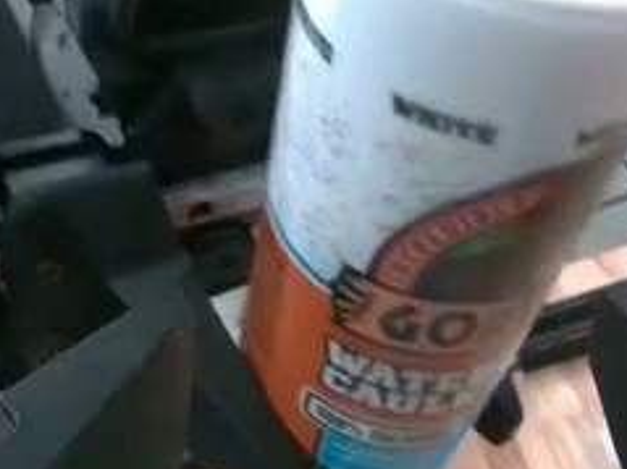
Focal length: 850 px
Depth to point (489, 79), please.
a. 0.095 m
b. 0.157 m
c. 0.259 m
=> a
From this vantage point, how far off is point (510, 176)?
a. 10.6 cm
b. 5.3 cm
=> a
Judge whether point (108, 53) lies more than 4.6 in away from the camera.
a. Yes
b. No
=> a
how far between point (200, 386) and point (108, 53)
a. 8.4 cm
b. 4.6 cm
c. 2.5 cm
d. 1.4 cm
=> a
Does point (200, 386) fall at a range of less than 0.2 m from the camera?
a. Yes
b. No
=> a
